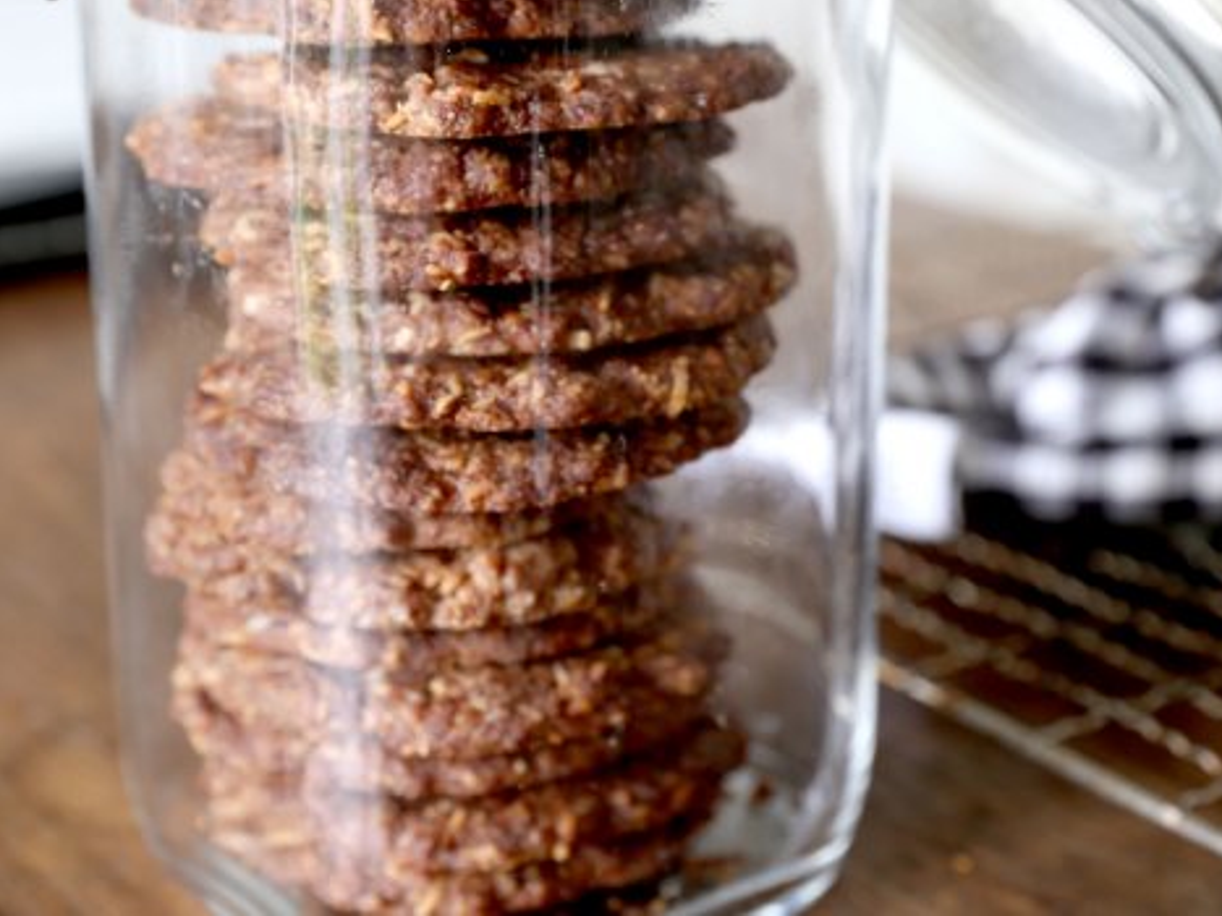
If you measured from the camera, would the jar lid at (1068, 6) or the cookie at (414, 163) be closer?

the cookie

I'd like the real length of the cookie at (414, 163), please.

78 mm

